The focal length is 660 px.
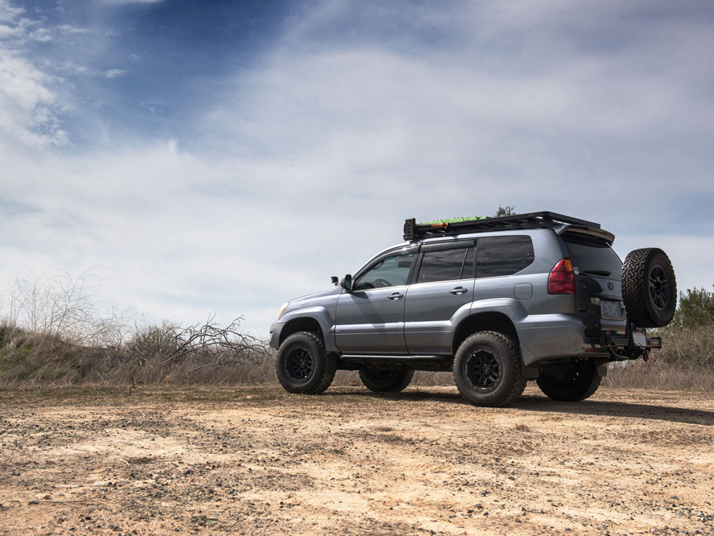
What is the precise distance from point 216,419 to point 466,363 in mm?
2936

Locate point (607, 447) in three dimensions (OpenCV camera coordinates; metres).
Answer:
(2.00, 1.43, 5.25)

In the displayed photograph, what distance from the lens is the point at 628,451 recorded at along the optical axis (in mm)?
5126

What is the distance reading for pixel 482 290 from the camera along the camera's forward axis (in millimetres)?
7716

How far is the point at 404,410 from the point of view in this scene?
7.27 meters

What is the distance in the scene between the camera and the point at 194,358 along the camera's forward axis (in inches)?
512

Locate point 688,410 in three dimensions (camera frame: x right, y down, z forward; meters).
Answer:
(3.96, 1.71, 7.83)

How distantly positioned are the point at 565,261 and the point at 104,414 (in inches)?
199

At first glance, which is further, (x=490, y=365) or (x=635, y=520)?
(x=490, y=365)

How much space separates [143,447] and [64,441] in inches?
27.1

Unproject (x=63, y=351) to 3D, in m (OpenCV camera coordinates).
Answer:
(-5.66, 1.61, 12.88)

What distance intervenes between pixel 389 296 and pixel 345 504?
523 cm

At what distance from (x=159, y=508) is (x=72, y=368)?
1015cm

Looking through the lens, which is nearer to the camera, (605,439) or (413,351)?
(605,439)

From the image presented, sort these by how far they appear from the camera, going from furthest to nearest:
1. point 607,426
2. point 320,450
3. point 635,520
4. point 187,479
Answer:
point 607,426 > point 320,450 > point 187,479 > point 635,520

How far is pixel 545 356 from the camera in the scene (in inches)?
280

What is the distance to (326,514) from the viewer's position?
3378mm

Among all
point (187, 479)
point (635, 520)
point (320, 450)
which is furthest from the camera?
point (320, 450)

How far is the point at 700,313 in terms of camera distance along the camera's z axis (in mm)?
30058

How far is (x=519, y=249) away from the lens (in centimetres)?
761

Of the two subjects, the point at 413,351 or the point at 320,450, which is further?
the point at 413,351

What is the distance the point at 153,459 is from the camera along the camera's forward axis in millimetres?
4503

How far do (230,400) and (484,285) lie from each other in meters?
3.49
